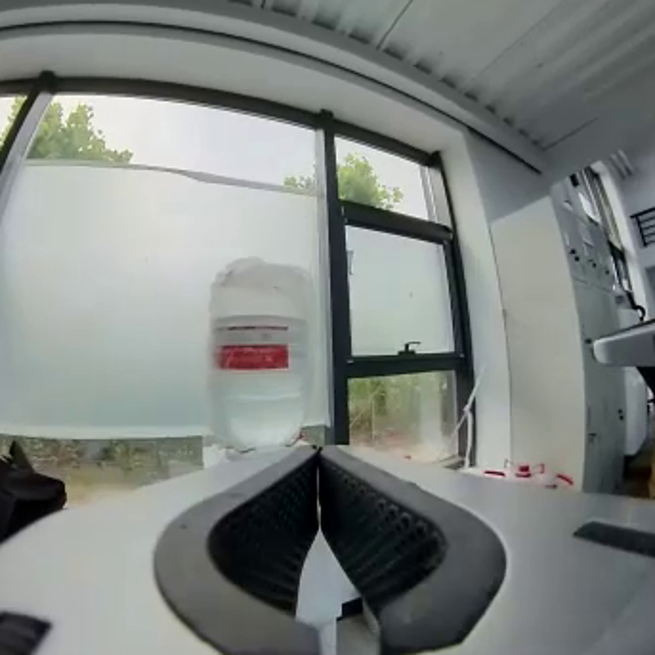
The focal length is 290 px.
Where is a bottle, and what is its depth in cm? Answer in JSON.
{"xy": [256, 354], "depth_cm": 60.5}
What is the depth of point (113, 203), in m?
1.093
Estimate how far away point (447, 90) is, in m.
1.531
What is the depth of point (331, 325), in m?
1.303
